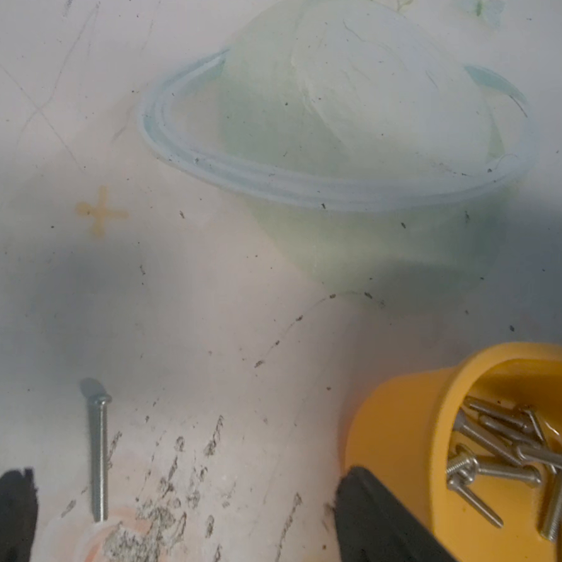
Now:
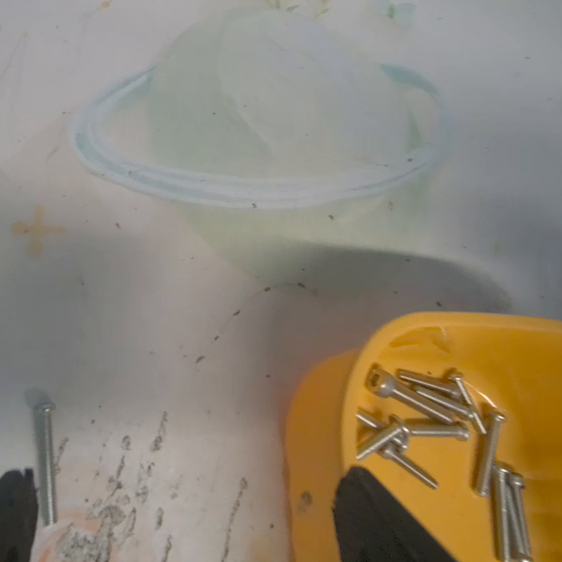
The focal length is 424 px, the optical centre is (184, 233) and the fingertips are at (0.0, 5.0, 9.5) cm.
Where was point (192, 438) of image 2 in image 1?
[247, 445]
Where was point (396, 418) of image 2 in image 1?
[465, 449]
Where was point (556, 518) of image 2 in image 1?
out of view
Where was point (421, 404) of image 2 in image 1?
[491, 442]
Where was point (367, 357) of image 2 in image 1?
[456, 389]
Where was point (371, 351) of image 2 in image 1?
[461, 383]
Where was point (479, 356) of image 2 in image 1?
[560, 393]
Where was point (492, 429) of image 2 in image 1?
out of view
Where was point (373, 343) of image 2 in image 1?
[465, 373]
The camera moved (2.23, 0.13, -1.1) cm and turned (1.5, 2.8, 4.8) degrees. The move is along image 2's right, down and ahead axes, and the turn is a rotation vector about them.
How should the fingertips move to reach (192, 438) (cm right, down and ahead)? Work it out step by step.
In image 1: (247, 445)
Lens distortion: small
With the camera's turn undone = (247, 445) rotated by (-1.5, -2.8, -4.8) degrees = (245, 452)
Disparity in x = 245 - 192 = 53 px
Pixels from centre = 245 - 184 = 61 px
Depth = (focal length · move right - pixels from centre · move ahead) / disparity = (424 · 2.23 - 61 · (-1.1)) / 53 = (945.52 - (-67.1)) / 53 = 1012.62 / 53 = 19.1 cm
Right of the camera ≈ 0.4 cm
Down from the camera ≈ 8.6 cm
From the fingertips = (right, down, depth) - fingertips = (0.4, 8.6, 19.1) - (0.0, 5.0, 9.5) = (0.4, 3.6, 9.6) cm
Between the fingers? no
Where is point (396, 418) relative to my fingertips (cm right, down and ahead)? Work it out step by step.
In image 1: (465, 449)
Lens distortion: small
With the camera's turn undone = (465, 449) rotated by (-1.5, -2.8, -4.8) degrees = (456, 433)
Disparity in x = 456 - 396 = 60 px
Pixels from centre = 456 - 184 = 272 px
Depth = (focal length · move right - pixels from centre · move ahead) / disparity = (424 · 2.23 - 272 · (-1.1)) / 60 = (945.52 - (-299.2)) / 60 = 1244.72 / 60 = 20.7 cm
Right of the camera ≈ 10.4 cm
Down from the camera ≈ 8.4 cm
From the fingertips = (right, down, depth) - fingertips = (10.4, 8.4, 20.7) - (0.0, 5.0, 9.5) = (10.4, 3.4, 11.2) cm
Between the fingers? no
